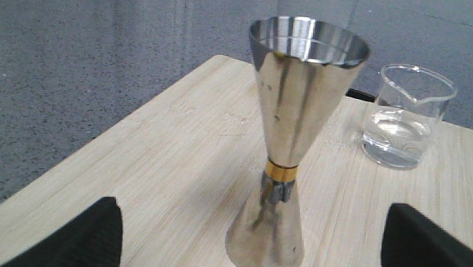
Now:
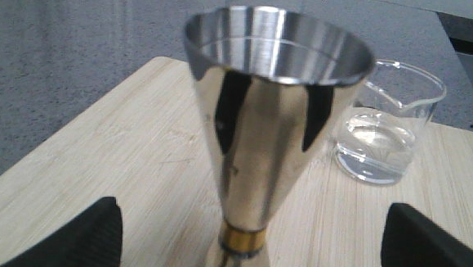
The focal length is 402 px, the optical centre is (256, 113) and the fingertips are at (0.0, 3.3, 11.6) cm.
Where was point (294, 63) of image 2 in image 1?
[319, 55]
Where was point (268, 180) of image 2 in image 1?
[298, 127]
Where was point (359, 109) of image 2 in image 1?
[384, 107]
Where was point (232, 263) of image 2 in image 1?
[272, 189]
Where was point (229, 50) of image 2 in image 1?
[277, 45]
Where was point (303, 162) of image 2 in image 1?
[322, 117]
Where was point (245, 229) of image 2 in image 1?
[282, 165]
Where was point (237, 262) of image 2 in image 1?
[275, 189]
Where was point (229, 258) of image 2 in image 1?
[267, 185]
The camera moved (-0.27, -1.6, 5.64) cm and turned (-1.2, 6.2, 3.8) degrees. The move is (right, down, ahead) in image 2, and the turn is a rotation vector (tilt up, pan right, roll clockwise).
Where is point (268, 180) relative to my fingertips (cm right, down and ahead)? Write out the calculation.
Same point in image 1: (298, 127)
Lens distortion: small
Corrected for the turn = (298, 127) rotated by (1.2, -6.2, -3.8) degrees = (255, 117)
Parallax in y = 117 - 180 = -63 px
Pixels from centre = 117 - 113 = 4 px
Depth = (focal length * move down - pixels from centre * move ahead) / parallax = (402 * (-1.6) - 4 * 5.64) / (-63) = (-643.2 - 22.56) / (-63) = -665.76 / (-63) = 10.6 cm
Right of the camera = (x - centre x) * depth / focal length = (268 - 256) * 10.6 / 402 = 0.3 cm
Down from the camera = (y - centre y) * depth / focal length = (180 - 113) * 10.6 / 402 = 1.8 cm
From the fingertips = (right, down, depth) - fingertips = (0.3, 1.8, 10.6) - (0.0, 3.3, 11.6) = (0.3, -1.5, -1.0) cm
Between the fingers? no
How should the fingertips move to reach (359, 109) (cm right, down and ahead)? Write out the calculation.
Same point in image 1: (384, 107)
Lens distortion: small
Corrected for the turn = (384, 107) rotated by (1.2, -6.2, -3.8) degrees = (337, 92)
Parallax in x = 337 - 359 = -22 px
Pixels from centre = 337 - 256 = 81 px
Depth = (focal length * move right - pixels from centre * move ahead) / parallax = (402 * (-0.27) - 81 * 5.64) / (-22) = (-108.54 - 456.84) / (-22) = -565.38 / (-22) = 25.7 cm
Right of the camera = (x - centre x) * depth / focal length = (359 - 256) * 25.7 / 402 = 6.6 cm
Down from the camera = (y - centre y) * depth / focal length = (109 - 113) * 25.7 / 402 = -0.3 cm
From the fingertips = (right, down, depth) - fingertips = (6.6, -0.3, 25.7) - (0.0, 3.3, 11.6) = (6.6, -3.6, 14.1) cm
Between the fingers? no
